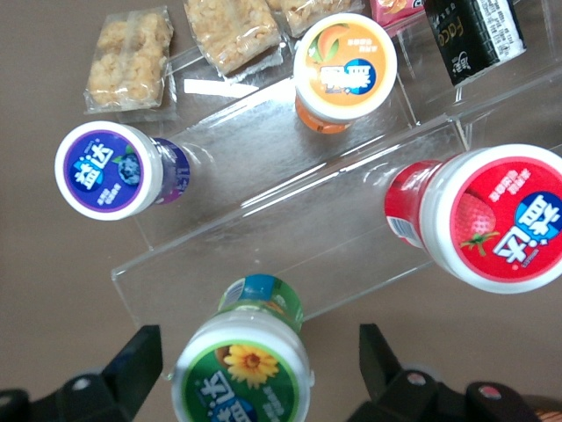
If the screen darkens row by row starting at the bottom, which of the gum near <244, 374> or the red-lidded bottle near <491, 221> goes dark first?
the gum

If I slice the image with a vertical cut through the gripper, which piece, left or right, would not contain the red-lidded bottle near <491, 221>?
left

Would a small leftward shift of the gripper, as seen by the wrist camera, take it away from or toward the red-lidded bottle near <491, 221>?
away from

